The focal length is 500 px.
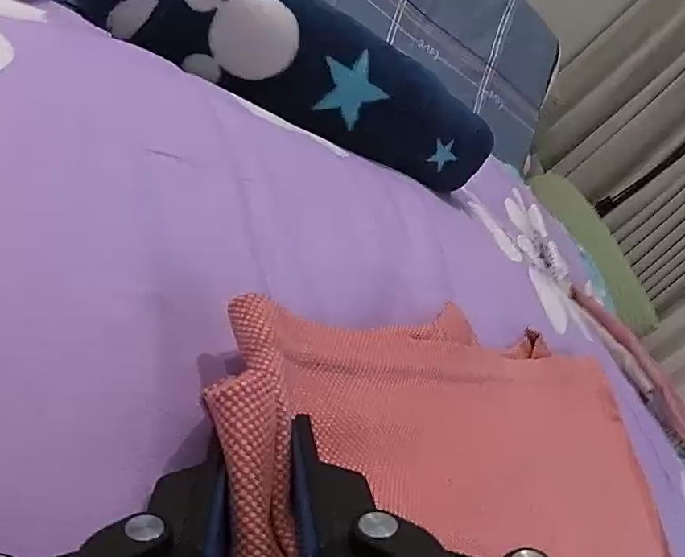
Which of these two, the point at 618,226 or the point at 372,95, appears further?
the point at 618,226

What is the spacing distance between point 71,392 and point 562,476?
0.761 ft

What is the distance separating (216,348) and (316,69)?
0.803 ft

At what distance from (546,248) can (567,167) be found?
86.3 cm

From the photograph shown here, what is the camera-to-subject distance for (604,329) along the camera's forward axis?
0.689 metres

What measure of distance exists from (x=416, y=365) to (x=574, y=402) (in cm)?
18.1

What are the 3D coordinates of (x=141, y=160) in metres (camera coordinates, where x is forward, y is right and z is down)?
(0.165, -0.071, -0.044)

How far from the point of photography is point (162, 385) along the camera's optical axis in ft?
0.375

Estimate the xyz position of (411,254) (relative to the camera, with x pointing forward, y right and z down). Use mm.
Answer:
(274, 39, -13)

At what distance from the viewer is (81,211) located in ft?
0.425

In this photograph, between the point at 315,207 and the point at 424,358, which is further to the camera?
the point at 315,207

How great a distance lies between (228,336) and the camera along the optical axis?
142 mm

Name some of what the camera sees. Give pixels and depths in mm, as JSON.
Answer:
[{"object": "salmon-pink knitted garment", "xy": [428, 429], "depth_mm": 169}, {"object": "green cushion", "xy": [597, 244], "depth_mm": 1230}]

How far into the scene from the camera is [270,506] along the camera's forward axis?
0.096 metres

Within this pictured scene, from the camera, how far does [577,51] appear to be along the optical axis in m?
1.529

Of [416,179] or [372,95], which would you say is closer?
[372,95]

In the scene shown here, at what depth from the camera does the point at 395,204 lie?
0.310 metres

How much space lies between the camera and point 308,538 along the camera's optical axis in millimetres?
77
